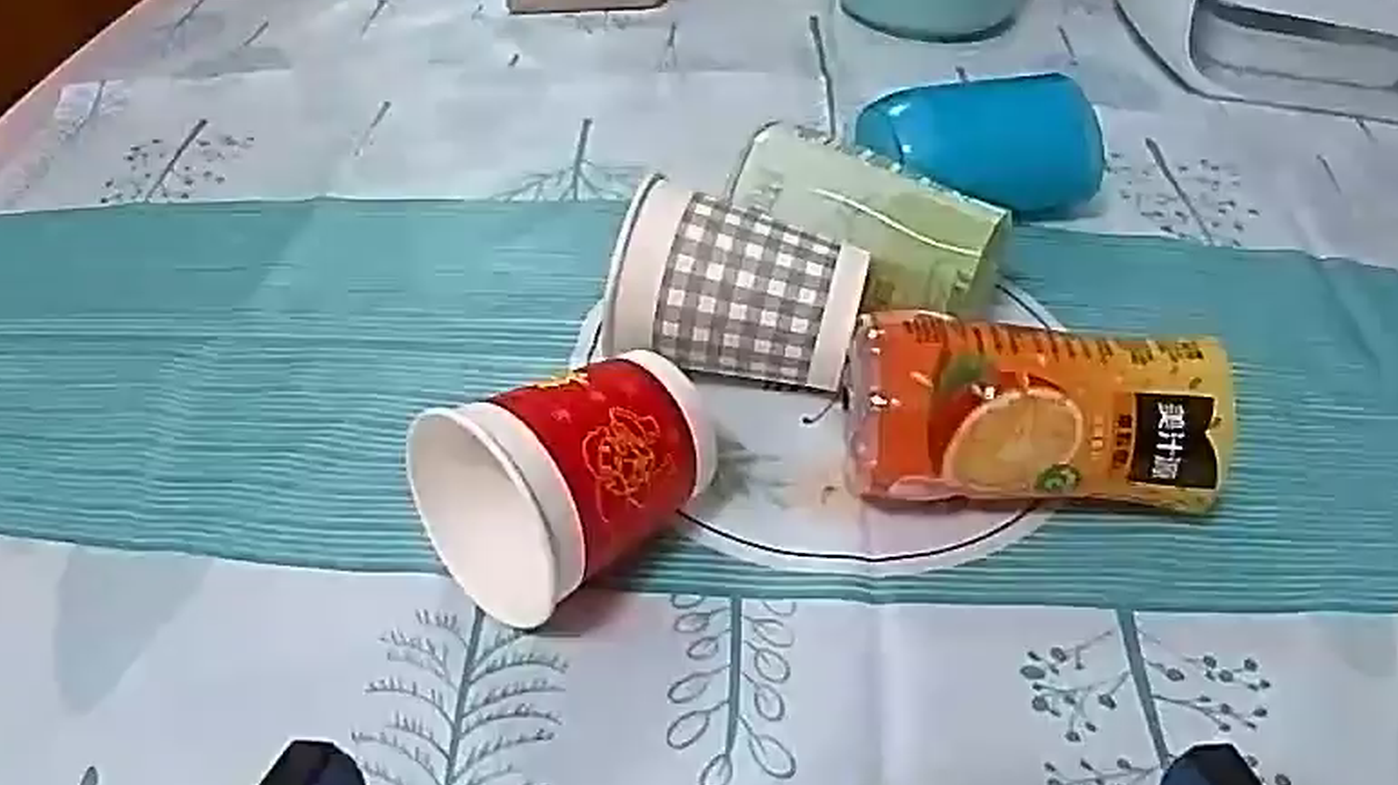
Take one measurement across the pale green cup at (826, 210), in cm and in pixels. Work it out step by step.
Physical span: about 11.1 cm
Endpoints: (734, 171), (993, 283)
Apparent span = sqrt((993 - 734)^2 + (283 - 171)^2) = 282 px
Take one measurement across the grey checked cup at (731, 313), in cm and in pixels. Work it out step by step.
Physical span: about 6.2 cm
Endpoints: (712, 382), (759, 215)
Apparent span = sqrt((759 - 712)^2 + (382 - 215)^2) = 173 px
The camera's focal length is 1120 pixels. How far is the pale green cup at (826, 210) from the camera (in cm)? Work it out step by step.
Distance = focal length * physical span / apparent span = 1120 * 11.1 / 282 = 44.1 cm
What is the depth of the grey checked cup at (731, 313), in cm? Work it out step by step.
Distance = focal length * physical span / apparent span = 1120 * 6.2 / 173 = 40.1 cm
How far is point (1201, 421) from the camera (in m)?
0.345
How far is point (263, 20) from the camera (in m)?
0.695
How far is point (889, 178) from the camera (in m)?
0.424
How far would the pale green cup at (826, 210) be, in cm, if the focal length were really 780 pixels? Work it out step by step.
Distance = focal length * physical span / apparent span = 780 * 11.1 / 282 = 30.7 cm
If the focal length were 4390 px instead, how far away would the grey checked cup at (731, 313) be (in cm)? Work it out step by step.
Distance = focal length * physical span / apparent span = 4390 * 6.2 / 173 = 157.3 cm
